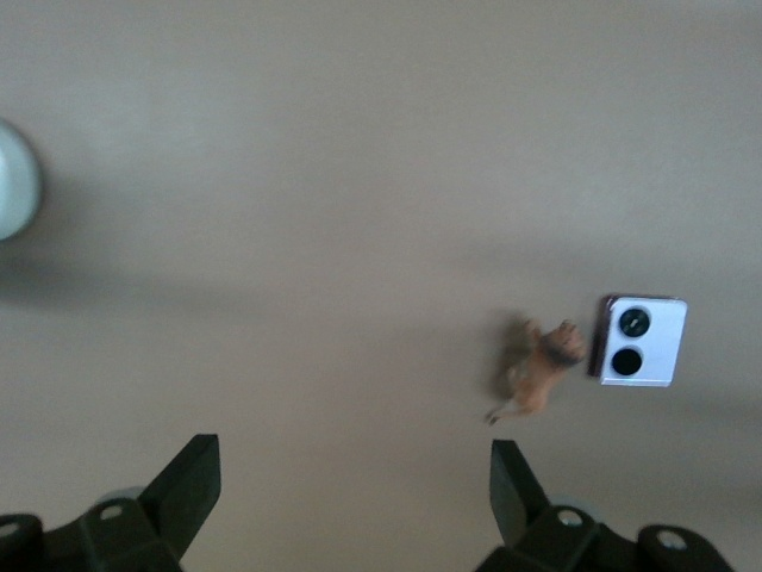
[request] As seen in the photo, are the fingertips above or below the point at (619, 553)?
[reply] above
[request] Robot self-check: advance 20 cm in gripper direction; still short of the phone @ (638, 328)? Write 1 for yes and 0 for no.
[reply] 1
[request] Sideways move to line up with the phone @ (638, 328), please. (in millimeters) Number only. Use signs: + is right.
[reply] 249
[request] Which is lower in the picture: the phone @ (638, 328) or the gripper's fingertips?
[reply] the gripper's fingertips
